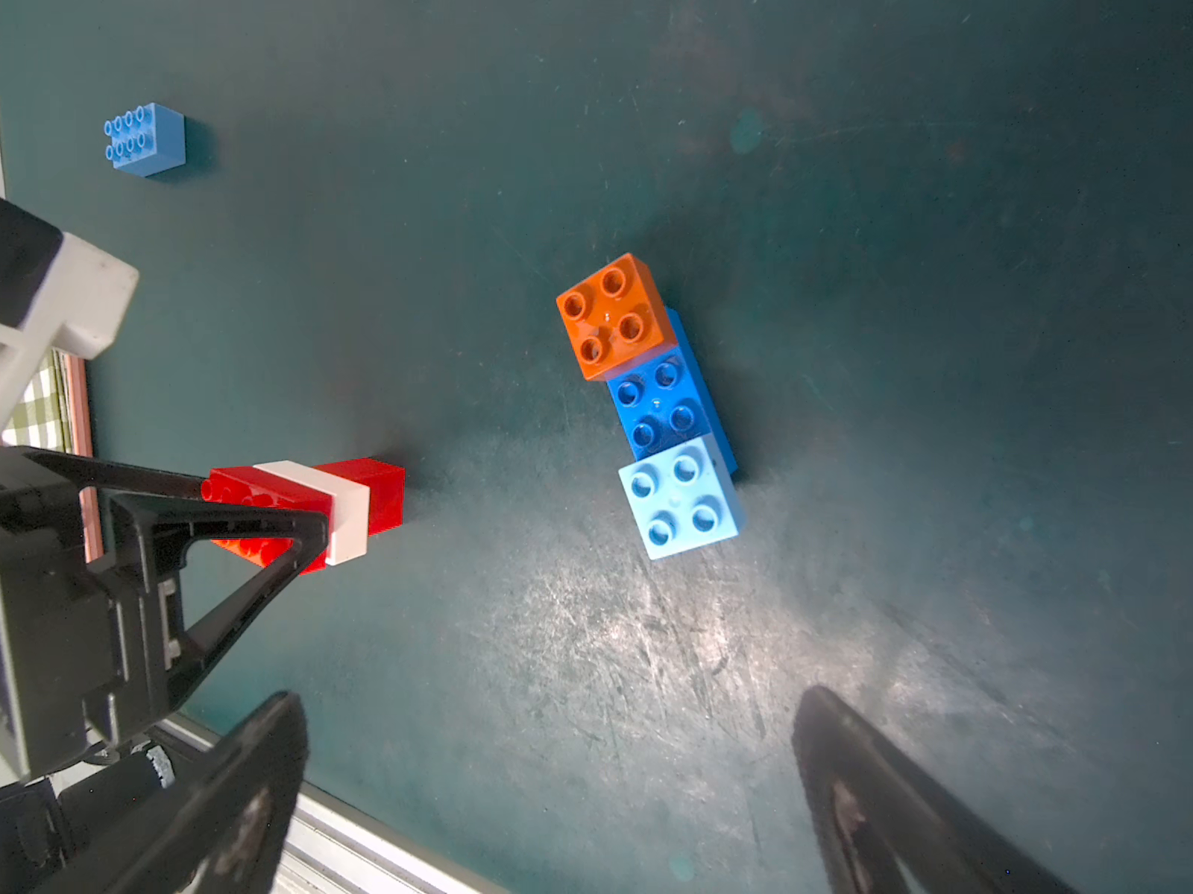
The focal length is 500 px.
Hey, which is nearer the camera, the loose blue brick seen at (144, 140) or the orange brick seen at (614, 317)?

The orange brick

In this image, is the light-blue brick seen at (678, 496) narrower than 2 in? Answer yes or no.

Yes

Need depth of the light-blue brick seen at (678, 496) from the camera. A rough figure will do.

7 in

